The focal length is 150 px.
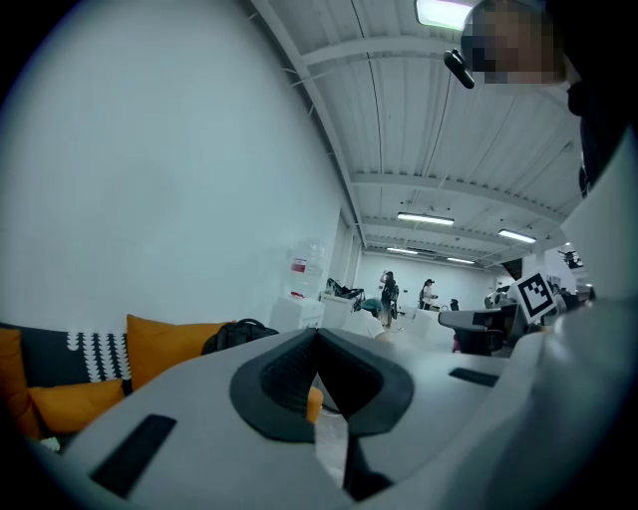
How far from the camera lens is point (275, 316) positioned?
3.819 ft

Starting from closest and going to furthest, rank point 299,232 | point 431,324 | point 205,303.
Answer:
point 205,303, point 299,232, point 431,324

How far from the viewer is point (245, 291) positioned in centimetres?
93.8

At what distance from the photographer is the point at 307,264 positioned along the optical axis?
3.690ft

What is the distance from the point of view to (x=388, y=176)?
2.055m

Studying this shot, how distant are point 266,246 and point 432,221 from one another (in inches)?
115.80

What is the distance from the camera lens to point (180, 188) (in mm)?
501

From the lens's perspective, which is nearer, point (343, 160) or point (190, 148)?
point (190, 148)

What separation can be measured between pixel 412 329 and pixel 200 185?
480.9cm

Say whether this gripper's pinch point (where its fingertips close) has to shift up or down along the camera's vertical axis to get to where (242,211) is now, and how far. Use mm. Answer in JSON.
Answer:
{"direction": "up", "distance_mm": 312}

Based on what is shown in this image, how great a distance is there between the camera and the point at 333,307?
7.037ft

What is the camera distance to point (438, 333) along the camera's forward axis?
256.8cm

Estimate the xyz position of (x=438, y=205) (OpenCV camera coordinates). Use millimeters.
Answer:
(2389, -956, 2394)

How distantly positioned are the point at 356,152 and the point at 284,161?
129.9 centimetres

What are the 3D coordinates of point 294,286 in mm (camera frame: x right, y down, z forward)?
(-156, 242, 1133)

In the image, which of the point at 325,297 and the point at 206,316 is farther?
the point at 325,297

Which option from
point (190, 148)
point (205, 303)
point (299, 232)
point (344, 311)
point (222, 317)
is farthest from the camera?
point (344, 311)

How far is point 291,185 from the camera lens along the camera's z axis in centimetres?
123.9

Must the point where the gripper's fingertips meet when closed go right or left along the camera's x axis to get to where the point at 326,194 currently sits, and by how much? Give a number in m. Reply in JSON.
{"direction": "right", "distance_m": 0.145}

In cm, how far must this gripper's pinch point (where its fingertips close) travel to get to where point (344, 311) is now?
217.7

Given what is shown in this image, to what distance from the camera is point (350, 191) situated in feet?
8.284

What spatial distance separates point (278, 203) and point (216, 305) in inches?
32.53

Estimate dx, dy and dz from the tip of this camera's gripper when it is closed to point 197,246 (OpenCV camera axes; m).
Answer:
(-0.572, -0.093, 0.513)

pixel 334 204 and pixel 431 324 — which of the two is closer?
pixel 334 204

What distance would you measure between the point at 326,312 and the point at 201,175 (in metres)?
2.121

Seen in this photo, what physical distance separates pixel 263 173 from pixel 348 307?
1950 millimetres

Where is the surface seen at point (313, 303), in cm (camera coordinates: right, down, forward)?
(-1.2, 37.3, 112.6)
